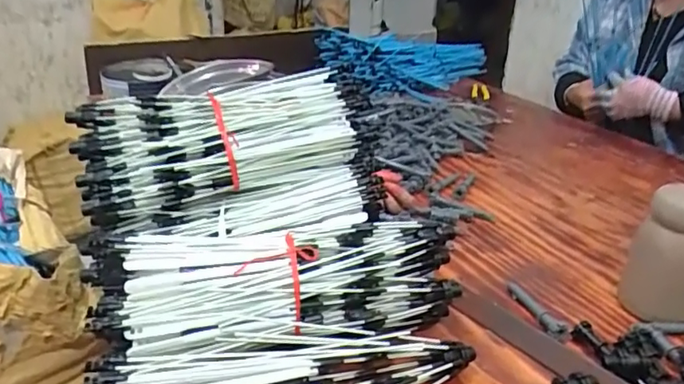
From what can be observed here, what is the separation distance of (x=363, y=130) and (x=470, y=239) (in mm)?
218

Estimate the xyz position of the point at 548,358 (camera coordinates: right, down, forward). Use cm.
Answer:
(19.9, 16.0, 55.0)

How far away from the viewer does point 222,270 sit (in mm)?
501

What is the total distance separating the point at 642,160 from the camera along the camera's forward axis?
3.397 ft

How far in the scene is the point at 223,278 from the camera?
497 millimetres

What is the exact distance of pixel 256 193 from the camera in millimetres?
645

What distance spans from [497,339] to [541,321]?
2.01 inches

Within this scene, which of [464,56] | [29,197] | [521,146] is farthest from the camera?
[464,56]

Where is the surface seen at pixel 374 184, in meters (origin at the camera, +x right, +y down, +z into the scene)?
(0.036, -0.008, 0.639)

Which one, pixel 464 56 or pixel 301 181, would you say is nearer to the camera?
pixel 301 181

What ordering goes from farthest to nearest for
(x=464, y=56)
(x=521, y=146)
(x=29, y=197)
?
(x=464, y=56) → (x=521, y=146) → (x=29, y=197)

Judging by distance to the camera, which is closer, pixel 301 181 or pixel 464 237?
pixel 301 181

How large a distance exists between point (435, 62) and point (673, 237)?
1.082m

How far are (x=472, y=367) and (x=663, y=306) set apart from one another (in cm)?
24.4

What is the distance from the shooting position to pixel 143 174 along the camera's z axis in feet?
2.005

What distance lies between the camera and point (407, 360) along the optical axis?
503mm

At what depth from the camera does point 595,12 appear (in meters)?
1.417

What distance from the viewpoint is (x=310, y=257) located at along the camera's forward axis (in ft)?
1.702

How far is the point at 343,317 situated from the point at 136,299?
0.594 feet

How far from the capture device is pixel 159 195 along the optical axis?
61.5 centimetres

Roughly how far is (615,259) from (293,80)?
0.466 m

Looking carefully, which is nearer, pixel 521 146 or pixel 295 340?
pixel 295 340

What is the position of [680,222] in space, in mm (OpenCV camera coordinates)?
(335, 30, 563)
